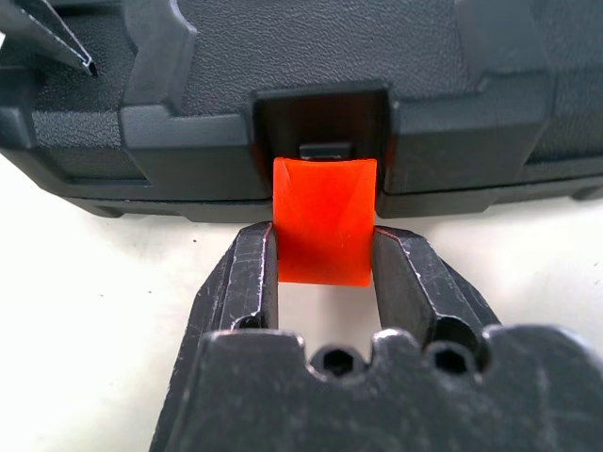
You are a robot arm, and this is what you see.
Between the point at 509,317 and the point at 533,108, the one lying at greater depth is the point at 509,317.
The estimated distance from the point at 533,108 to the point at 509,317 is 0.06 metres.
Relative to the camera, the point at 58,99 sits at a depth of 0.10 metres.
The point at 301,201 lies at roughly 0.10 metres from the camera.
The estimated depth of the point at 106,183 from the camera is 0.12 metres.
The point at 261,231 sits 0.09 metres from the camera.
